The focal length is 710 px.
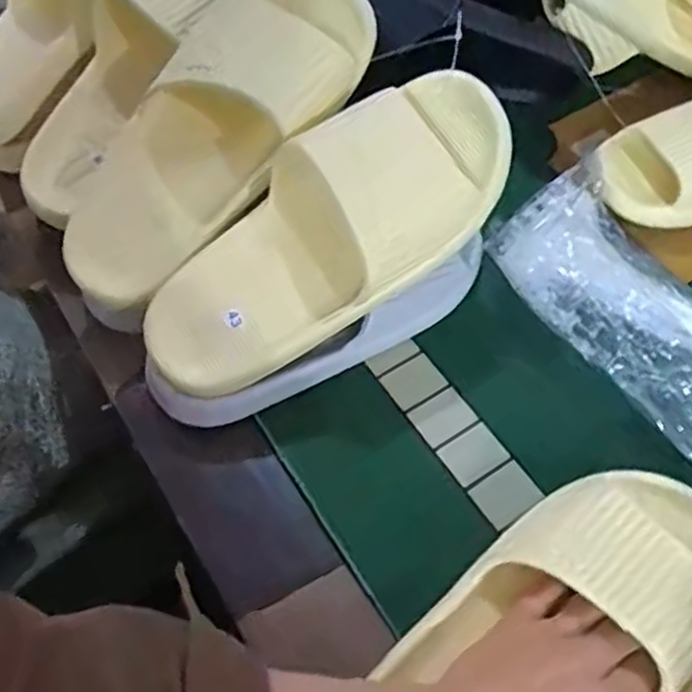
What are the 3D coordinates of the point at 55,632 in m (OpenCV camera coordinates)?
(-0.129, 0.127, 0.313)

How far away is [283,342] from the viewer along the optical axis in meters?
0.425

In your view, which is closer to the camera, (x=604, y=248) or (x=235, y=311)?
(x=235, y=311)

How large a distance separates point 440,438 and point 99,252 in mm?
261

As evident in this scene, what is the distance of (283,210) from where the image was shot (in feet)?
1.429

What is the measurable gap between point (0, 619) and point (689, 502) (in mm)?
364

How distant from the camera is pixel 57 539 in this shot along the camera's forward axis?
56.2 centimetres

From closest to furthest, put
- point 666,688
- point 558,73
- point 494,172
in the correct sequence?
1. point 666,688
2. point 494,172
3. point 558,73

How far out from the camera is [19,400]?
54.1cm

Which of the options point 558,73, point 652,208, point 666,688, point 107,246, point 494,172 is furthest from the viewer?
point 558,73

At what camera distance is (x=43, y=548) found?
1.833ft

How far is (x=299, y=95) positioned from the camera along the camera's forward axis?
45.8cm

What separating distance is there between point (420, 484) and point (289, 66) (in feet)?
0.903

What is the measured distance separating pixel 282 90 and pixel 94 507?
0.358 meters

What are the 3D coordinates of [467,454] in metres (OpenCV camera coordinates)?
(0.076, 0.068, 0.454)

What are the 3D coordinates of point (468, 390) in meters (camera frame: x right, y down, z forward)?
(0.081, 0.029, 0.473)

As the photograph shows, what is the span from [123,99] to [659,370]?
1.461 feet

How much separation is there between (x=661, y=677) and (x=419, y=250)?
25.1cm

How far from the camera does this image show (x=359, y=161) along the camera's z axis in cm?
42.2

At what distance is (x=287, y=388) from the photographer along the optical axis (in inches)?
17.87

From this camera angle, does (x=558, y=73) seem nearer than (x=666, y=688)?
No

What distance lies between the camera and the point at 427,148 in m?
0.429

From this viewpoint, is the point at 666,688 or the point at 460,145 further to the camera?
the point at 460,145
